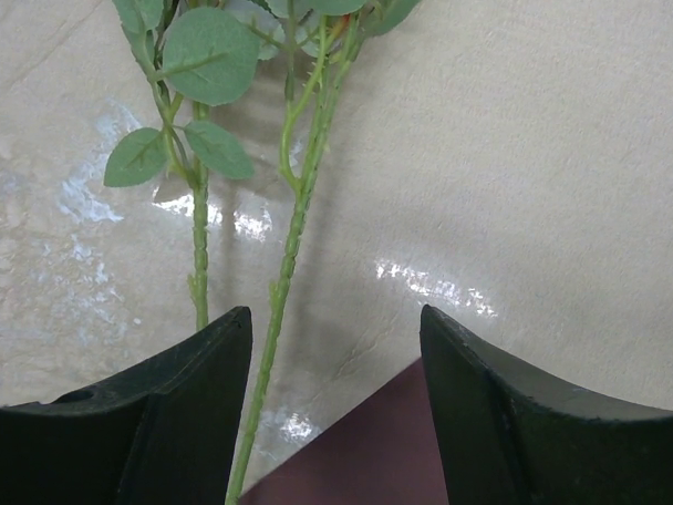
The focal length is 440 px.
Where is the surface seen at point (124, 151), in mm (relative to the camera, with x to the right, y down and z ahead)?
(-87, -42, 180)

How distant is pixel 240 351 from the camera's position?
13.0 centimetres

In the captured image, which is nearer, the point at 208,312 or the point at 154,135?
the point at 154,135

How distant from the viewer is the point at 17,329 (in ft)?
0.672

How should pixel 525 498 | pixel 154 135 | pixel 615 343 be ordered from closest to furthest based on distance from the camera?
pixel 525 498 < pixel 154 135 < pixel 615 343

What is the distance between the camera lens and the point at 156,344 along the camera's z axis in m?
0.204

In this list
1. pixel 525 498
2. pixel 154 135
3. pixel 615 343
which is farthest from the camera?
pixel 615 343

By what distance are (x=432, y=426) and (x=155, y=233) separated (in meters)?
0.158

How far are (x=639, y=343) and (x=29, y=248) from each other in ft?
0.957

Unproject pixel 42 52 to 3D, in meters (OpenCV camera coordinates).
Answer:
(-0.140, -0.095, 0.209)

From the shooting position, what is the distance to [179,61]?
0.159m

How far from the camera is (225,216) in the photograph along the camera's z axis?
205 millimetres

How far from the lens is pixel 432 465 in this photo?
200 mm

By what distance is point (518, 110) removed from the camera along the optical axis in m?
0.204

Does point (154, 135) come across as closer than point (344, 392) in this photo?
Yes

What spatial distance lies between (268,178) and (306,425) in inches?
4.60

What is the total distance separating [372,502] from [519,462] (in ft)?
0.516

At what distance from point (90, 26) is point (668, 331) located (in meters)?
0.309

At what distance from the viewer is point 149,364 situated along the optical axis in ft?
0.305

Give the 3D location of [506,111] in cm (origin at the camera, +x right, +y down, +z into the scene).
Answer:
(8.0, -6.6, 20.4)

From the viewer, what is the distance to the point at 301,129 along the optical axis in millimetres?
205

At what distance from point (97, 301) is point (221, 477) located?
0.430ft
